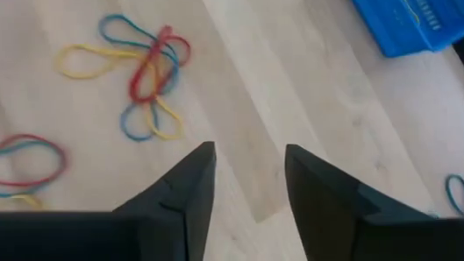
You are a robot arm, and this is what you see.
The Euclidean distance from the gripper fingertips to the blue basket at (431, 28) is 14.3 inches.
